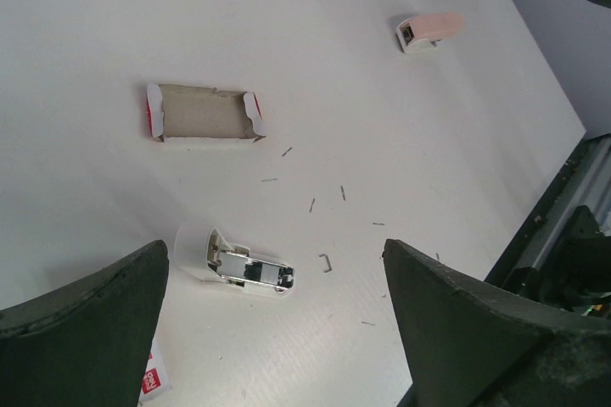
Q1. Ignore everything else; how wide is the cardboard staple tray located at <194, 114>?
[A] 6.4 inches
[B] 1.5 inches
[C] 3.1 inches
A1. [B] 1.5 inches

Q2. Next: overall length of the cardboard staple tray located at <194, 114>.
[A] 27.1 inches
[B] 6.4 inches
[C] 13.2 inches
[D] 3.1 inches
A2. [D] 3.1 inches

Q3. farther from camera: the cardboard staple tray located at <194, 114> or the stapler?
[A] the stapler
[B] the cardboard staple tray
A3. [A] the stapler

